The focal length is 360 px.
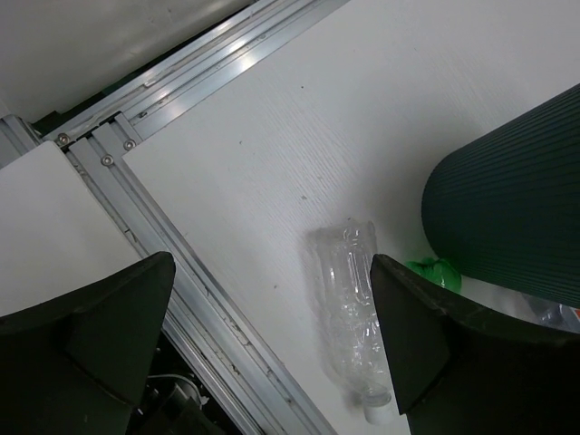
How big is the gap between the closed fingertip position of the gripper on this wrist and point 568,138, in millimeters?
211

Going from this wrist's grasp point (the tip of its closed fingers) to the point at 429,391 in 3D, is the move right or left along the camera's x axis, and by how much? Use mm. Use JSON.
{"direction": "right", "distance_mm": 42}

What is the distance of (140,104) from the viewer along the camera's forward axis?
403 millimetres

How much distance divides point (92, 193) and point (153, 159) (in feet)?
0.26

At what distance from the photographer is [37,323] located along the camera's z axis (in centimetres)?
7.4

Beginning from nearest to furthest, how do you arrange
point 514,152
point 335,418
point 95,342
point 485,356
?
point 485,356
point 95,342
point 514,152
point 335,418

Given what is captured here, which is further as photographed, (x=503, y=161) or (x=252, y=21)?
(x=252, y=21)

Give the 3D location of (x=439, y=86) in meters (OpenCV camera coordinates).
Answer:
(0.192, -0.164, 0.432)

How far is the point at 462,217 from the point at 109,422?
0.33m

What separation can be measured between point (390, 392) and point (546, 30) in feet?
1.61

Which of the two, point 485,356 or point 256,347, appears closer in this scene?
point 485,356

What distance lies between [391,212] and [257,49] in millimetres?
248

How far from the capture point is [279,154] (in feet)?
1.32

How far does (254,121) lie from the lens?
0.40 m

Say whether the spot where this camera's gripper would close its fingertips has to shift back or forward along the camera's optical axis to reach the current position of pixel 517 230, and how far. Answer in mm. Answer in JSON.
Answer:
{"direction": "forward", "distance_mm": 118}

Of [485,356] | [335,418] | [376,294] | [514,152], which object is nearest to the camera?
[485,356]

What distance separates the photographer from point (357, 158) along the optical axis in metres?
0.41

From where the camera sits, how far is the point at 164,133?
1.263 ft

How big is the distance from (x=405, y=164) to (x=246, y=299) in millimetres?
242

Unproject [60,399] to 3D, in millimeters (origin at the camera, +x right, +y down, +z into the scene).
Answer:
(-48, 39, 76)

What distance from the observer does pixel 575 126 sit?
0.22 metres

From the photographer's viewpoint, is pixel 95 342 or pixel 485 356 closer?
pixel 485 356

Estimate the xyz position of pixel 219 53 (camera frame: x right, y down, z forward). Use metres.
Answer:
(-0.075, -0.198, 0.418)

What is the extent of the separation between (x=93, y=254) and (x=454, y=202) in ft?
1.21

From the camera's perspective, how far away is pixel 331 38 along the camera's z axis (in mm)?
416

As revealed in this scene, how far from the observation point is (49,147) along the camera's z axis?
0.36 m

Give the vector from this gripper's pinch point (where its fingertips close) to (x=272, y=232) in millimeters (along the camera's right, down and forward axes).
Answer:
(-7, -4, 247)
